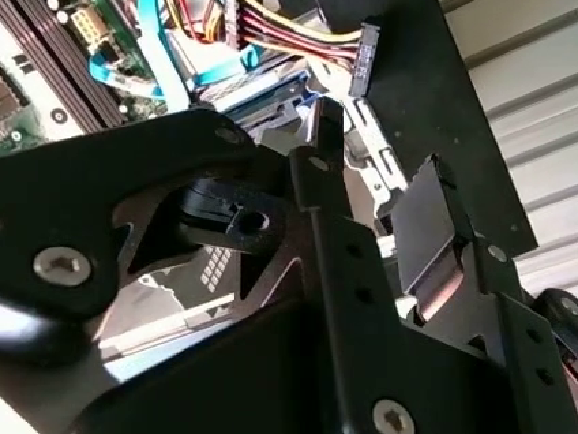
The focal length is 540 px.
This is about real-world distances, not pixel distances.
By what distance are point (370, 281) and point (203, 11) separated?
0.872ft

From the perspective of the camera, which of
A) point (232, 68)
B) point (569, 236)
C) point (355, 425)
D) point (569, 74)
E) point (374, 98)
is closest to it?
point (355, 425)

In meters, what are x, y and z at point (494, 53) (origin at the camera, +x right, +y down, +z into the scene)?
(0.134, -0.106, 0.337)

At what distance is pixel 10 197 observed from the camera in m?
0.08

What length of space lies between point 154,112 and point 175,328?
174 millimetres

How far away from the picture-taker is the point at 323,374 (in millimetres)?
71

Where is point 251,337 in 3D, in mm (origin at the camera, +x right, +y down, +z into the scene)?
(-5, 16, 75)

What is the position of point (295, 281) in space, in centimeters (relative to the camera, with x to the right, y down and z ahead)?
(0.1, 1.1, 9.3)

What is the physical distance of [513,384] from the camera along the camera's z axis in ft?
0.26

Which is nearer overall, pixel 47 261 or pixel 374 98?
pixel 47 261

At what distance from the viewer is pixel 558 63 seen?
0.33 metres

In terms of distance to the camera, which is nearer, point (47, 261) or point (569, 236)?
point (47, 261)

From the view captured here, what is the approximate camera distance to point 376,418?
0.07 metres

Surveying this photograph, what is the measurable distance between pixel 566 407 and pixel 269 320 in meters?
0.05

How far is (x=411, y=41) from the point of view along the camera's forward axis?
17.5 cm

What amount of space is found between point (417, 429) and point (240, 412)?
0.02 metres

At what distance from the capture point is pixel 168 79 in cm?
18.5

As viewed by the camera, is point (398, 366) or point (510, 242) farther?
point (510, 242)

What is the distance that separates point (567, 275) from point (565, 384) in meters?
0.37

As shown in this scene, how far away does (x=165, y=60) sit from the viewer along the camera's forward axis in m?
0.18

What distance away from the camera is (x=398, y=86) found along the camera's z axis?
18.3cm

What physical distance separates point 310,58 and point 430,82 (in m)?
0.04

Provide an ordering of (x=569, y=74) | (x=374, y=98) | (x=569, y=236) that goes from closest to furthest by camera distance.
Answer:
(x=374, y=98), (x=569, y=74), (x=569, y=236)
